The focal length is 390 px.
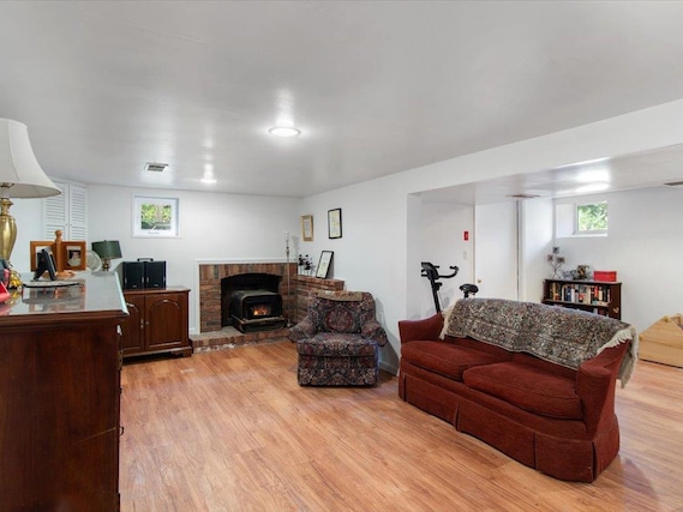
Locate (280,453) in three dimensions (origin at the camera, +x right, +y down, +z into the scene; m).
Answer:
(-0.43, 1.39, 2.75)

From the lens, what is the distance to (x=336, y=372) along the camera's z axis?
403 cm

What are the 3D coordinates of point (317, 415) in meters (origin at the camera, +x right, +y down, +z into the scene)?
(-0.20, 1.37, 3.36)

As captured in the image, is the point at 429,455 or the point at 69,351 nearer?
the point at 69,351

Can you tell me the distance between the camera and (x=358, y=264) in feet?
16.7

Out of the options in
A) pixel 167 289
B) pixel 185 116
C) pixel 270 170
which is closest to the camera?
pixel 185 116

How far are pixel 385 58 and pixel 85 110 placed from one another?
6.16ft

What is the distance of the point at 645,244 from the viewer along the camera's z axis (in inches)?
207

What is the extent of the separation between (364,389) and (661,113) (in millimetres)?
3271

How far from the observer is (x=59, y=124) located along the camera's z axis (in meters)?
2.66

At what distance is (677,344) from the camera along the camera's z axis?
4549 millimetres

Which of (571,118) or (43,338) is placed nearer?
(43,338)

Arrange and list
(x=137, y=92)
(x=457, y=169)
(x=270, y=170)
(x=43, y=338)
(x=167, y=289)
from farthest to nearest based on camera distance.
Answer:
(x=167, y=289) → (x=270, y=170) → (x=457, y=169) → (x=137, y=92) → (x=43, y=338)

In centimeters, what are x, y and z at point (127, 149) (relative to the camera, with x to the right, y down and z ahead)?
(-180, -90, 333)

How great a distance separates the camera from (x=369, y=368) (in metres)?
4.02

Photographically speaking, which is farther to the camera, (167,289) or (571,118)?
(167,289)

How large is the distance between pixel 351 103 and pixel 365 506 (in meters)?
2.27

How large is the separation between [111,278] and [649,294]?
20.6 ft

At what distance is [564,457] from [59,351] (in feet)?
8.84

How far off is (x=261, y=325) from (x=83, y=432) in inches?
191

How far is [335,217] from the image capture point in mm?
5539

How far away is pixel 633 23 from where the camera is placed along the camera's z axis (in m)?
1.40

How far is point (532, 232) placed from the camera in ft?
20.0
